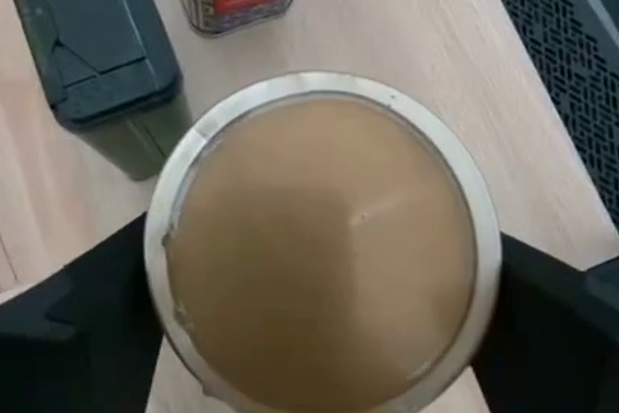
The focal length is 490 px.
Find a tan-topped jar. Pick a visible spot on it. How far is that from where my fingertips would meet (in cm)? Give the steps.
Where the fingertips would meet: at (310, 231), depth ≈ 10.9 cm
Tan-topped jar: at (324, 234), depth ≈ 7.9 cm
Ahead = object depth − fingertip depth = 7.9 − 10.9 = -3.0 cm
Right of the fingertips ≈ -0.1 cm
Down from the fingertips ≈ -0.5 cm
Distance = √(ahead² + right² + down²) = √((-3.0)² + (-0.1)² + (-0.5)²) = 3.0 cm
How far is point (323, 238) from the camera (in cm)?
7.9
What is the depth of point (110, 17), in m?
0.116
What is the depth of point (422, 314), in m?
0.077
